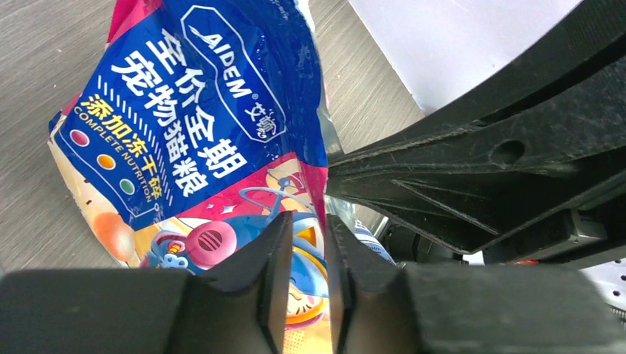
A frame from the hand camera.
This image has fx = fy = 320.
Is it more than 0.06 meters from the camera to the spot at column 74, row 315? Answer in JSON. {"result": false}
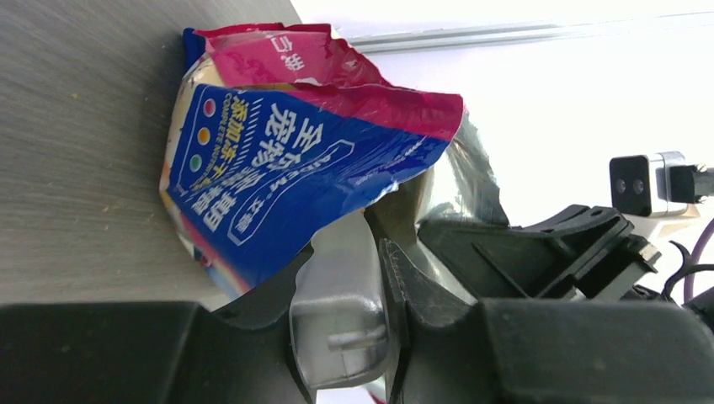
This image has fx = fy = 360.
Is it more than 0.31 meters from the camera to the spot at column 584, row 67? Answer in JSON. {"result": true}
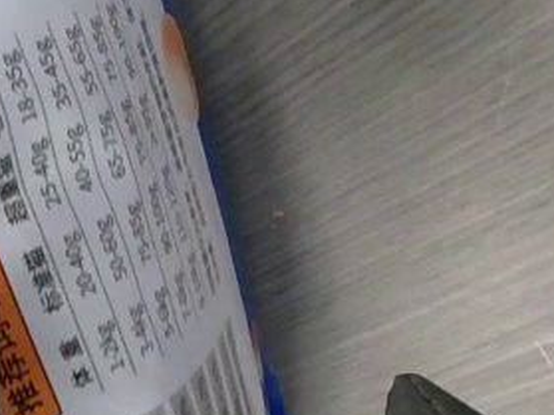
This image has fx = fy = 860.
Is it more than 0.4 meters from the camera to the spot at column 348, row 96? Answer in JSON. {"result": false}
